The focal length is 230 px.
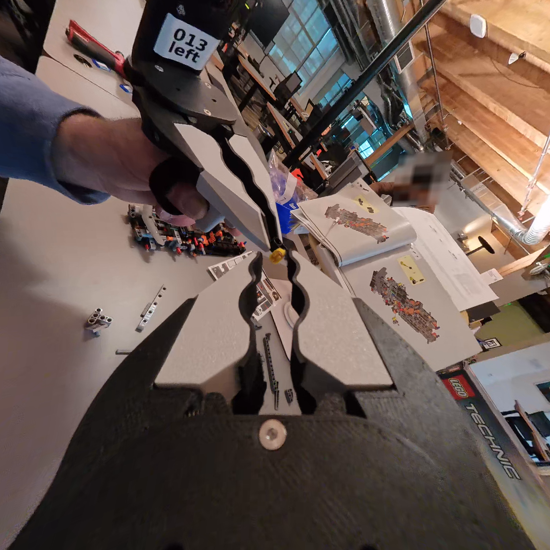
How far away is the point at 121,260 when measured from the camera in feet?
1.16

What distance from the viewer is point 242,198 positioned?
0.499 feet

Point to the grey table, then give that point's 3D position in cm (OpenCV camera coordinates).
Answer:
(59, 267), at (-27.2, -0.9, 29.2)

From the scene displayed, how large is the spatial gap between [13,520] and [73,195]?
272mm

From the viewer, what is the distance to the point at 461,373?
0.45 meters

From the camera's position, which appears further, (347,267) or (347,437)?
(347,267)

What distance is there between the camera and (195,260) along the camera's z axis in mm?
464

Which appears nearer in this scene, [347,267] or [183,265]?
[183,265]

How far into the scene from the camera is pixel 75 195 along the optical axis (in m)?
0.23

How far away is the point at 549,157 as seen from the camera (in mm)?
3929

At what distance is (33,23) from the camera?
4.780 feet

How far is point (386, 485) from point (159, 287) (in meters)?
0.39

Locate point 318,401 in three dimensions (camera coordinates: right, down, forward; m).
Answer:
(0.015, 0.043, 0.079)

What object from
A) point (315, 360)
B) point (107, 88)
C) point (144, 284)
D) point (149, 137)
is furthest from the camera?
point (107, 88)

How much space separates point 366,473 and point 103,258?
0.40m

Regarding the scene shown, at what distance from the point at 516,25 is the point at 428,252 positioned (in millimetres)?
4319

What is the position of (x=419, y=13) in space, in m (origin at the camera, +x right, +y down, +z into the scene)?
(0.525, -0.952, 0.839)

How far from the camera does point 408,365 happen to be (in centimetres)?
6.8

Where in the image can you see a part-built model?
[184,235]

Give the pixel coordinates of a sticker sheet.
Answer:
(232, 265)
